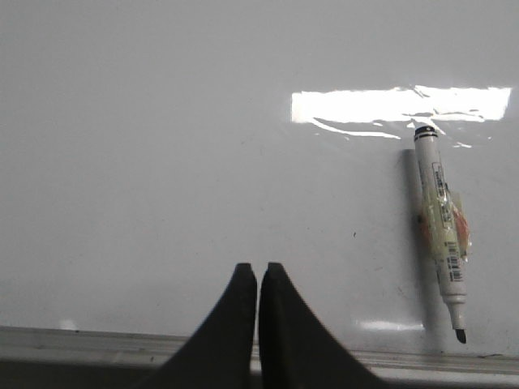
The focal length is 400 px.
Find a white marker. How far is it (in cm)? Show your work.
Location: (439, 206)
Opposite edges: (422, 126), (464, 343)
Size in pixels = sqrt((464 - 422)^2 + (343 - 126)^2) = 221 px
Real size ≈ 14.1 cm
Distance = focal length * real size / size in pixels = 400 * 14.1 / 221 = 25.5 cm
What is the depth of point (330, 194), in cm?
27.4
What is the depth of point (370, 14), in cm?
32.2
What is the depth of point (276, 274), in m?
0.10
